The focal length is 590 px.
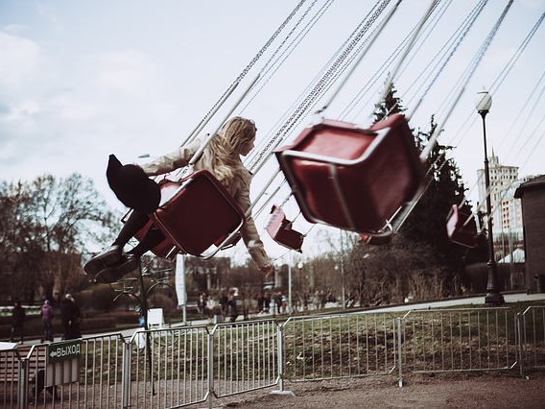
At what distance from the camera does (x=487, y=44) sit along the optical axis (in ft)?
16.2

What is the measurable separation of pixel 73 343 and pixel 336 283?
2710 cm

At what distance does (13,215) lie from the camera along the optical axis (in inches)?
1612

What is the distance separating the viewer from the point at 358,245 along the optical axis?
34008 millimetres

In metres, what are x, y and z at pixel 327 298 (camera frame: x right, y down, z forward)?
(3.31, 5.62, 35.26)

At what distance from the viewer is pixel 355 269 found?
32070 millimetres

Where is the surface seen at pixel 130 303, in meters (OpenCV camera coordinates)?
(-11.46, 7.99, 47.20)

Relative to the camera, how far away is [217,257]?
60.1 meters

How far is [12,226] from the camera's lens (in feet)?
133

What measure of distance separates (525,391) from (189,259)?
4175cm

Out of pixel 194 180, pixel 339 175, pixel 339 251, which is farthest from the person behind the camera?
pixel 339 251

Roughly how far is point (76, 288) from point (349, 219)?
4569 centimetres

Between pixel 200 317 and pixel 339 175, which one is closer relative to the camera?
pixel 339 175

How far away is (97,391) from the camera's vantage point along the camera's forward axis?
1098 cm

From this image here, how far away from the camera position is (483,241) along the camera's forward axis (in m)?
40.6

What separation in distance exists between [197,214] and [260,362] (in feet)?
23.3

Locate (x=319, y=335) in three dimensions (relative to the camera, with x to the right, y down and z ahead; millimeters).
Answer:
(1078, 2970, 13314)

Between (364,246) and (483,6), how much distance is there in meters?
29.1

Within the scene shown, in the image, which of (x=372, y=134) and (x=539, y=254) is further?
(x=539, y=254)

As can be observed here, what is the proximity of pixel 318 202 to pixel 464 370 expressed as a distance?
8.53 m

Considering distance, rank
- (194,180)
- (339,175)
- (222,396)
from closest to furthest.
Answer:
(339,175)
(194,180)
(222,396)

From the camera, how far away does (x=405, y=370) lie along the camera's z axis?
36.7 feet

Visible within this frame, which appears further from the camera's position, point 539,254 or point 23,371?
point 539,254
